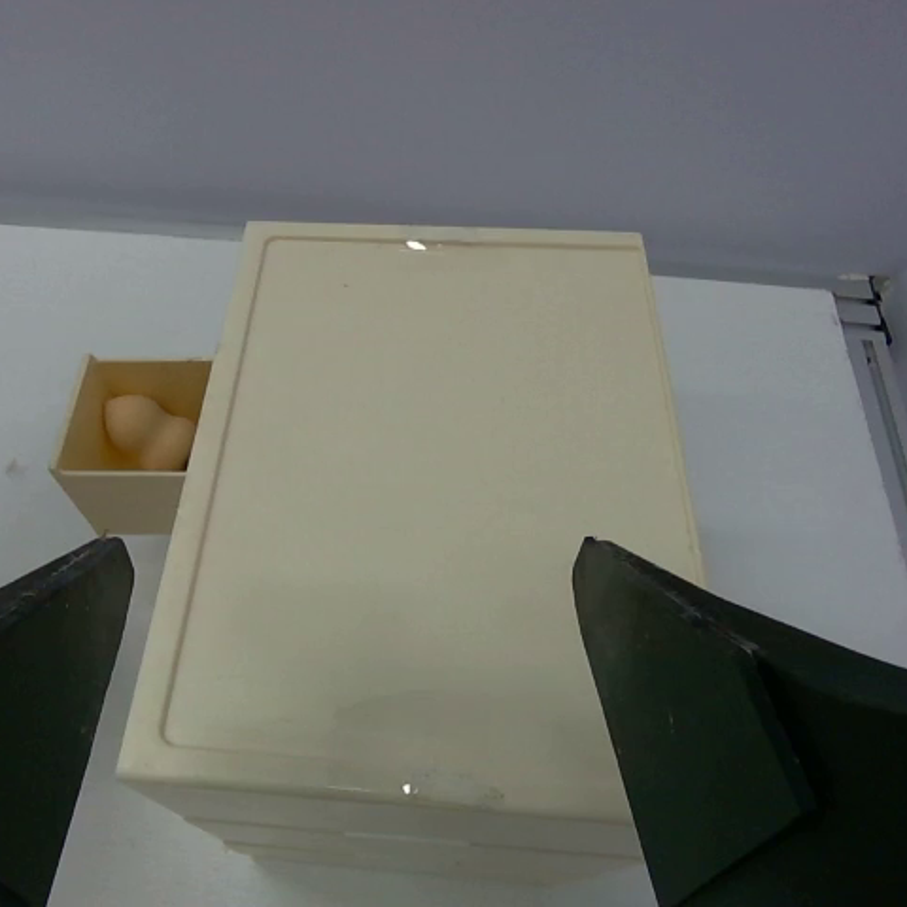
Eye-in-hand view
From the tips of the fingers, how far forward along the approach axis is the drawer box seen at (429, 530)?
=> 58 mm
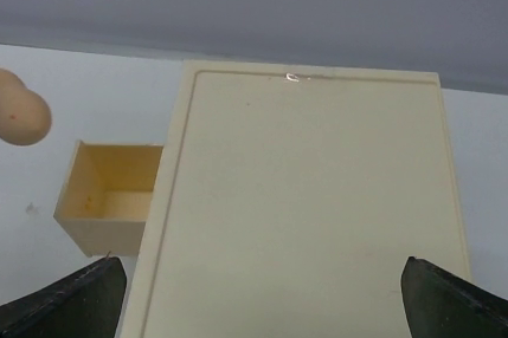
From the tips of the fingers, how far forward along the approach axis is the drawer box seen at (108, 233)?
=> 137 mm
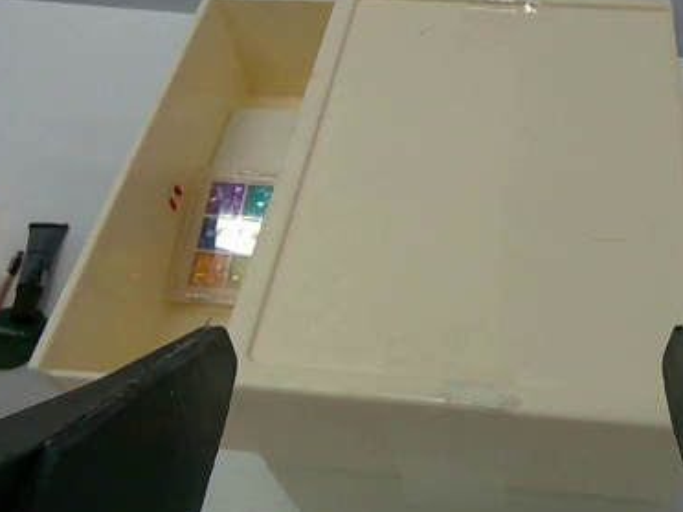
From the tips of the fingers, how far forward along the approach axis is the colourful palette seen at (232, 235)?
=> 148 mm
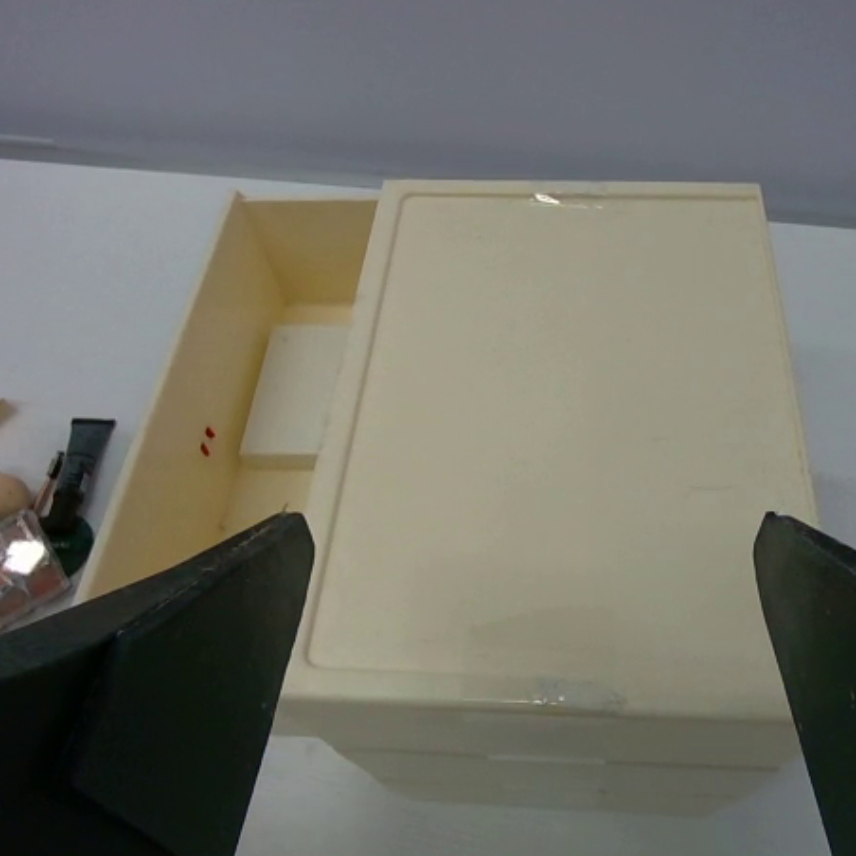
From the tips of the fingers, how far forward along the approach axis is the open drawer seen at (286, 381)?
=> 159 mm
